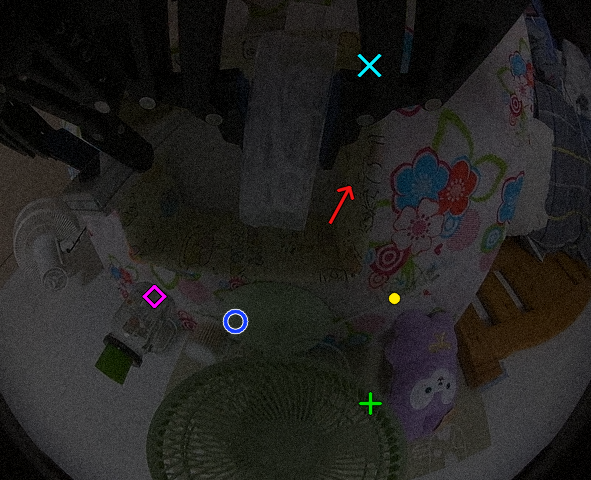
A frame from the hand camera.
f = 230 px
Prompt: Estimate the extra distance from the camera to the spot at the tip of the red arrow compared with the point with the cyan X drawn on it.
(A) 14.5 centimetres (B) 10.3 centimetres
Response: B

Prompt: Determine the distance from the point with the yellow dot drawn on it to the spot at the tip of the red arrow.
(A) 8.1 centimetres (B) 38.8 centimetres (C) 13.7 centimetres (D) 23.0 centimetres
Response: D

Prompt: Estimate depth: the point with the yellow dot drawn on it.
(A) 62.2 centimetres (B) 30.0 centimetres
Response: B

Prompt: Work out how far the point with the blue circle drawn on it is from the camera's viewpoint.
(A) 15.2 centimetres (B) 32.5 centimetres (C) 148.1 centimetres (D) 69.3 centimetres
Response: B

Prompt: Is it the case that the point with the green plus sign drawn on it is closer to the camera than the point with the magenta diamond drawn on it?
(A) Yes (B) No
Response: A

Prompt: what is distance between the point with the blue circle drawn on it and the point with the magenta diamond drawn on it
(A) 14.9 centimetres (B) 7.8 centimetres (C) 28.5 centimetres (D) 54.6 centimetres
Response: A

